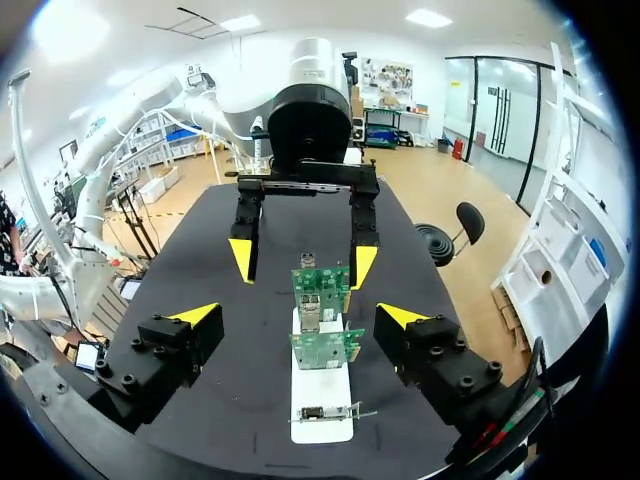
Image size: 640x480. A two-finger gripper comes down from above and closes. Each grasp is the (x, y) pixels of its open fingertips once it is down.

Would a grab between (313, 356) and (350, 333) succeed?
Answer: No

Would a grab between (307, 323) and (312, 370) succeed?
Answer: Yes

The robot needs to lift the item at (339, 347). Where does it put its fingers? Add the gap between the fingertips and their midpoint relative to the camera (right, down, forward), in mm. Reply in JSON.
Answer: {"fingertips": [[281, 345], [371, 342]], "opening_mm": 87, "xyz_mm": [19, 107, 181]}

